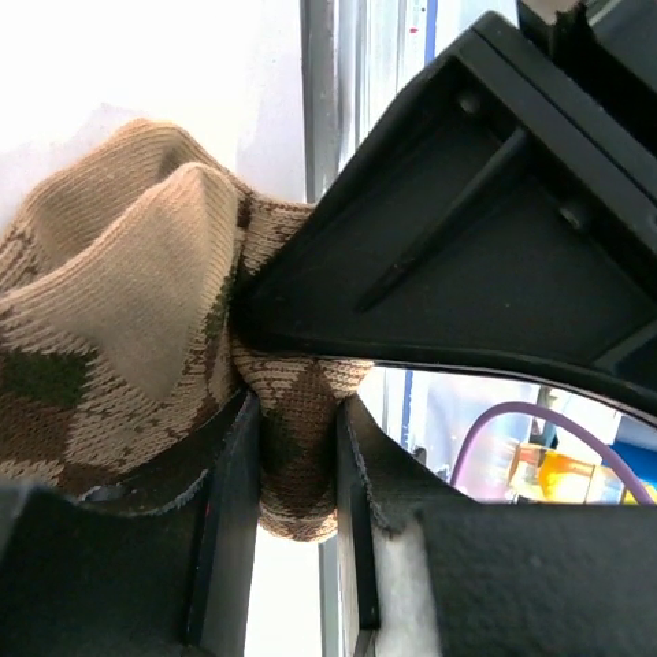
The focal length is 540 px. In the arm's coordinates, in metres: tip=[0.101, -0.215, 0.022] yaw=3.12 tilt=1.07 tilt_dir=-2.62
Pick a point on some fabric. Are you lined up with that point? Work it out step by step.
Fabric: at (81, 352)
Where the gripper would land if it went straight down: (249, 377)
Gap right in the picture ~ -0.061 m
Gap up in the picture ~ 0.038 m
Picture right, in the arm's axes = (cos(yaw), sin(yaw)) = (cos(3.12), sin(3.12)) = (-1.000, 0.022)
Picture up, in the arm's axes = (-sin(yaw), cos(yaw)) = (-0.022, -1.000)
Move = gap right * picture right + gap up * picture up = -0.061 * (-1.000, 0.022) + 0.038 * (-0.022, -1.000) = (0.060, -0.039) m
Target = tip + move = (0.101, -0.215) + (0.060, -0.039) = (0.161, -0.254) m
Distance to move = sqrt(0.060**2 + (-0.039)**2) = 0.072 m
Lined up (within 0.02 m)? 0.072 >= 0.02, so no
